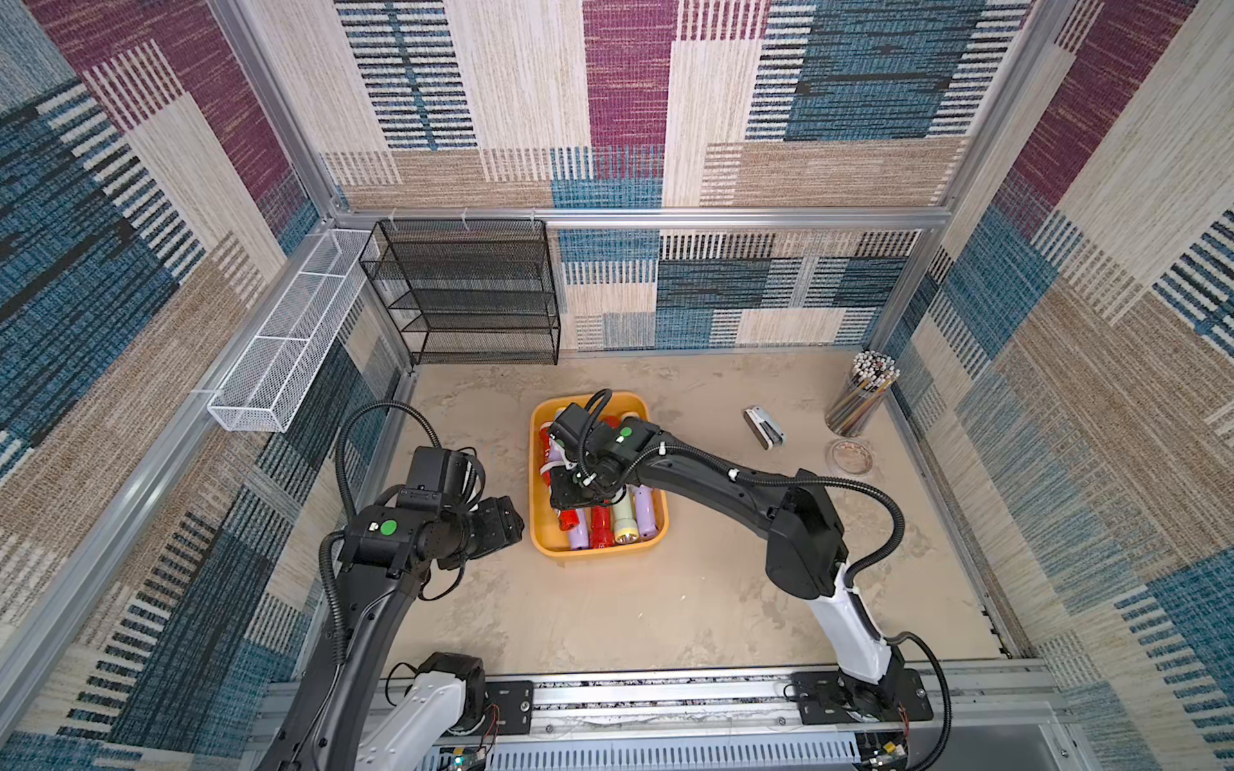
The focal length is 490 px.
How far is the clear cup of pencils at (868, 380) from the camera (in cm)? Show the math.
True span ≈ 12.2 cm
Edge pixels: (854, 409), (883, 352)
Span in pixels = √((883 − 854)² + (409 − 352)²) = 64 px
Depth = focal length × true span ÷ span in pixels = 490 × 12.2 ÷ 64 = 93.4 cm
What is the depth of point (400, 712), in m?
0.558
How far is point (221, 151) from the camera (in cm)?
70.1
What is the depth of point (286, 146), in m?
0.827
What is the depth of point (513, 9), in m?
0.706
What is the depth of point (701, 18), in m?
0.719
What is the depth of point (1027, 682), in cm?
79.0
